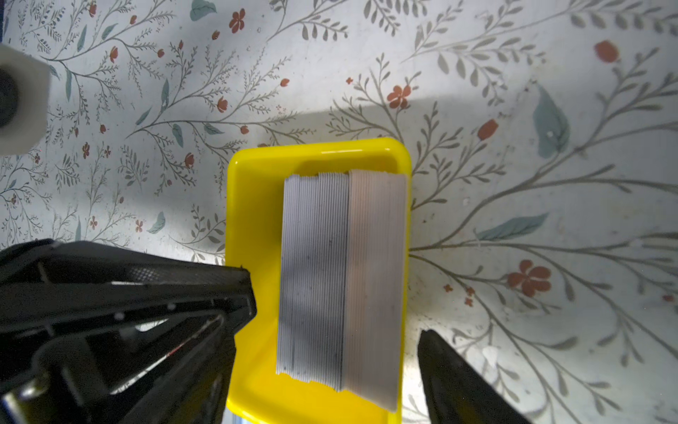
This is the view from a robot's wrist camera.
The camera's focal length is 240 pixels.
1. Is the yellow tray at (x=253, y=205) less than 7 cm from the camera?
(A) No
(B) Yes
A
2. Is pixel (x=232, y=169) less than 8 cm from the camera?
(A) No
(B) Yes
A
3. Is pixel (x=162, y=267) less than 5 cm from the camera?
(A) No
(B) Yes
A
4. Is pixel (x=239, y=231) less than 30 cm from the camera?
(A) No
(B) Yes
B
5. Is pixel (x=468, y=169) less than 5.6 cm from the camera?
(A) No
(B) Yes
A
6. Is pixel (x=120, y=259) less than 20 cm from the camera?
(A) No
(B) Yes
B
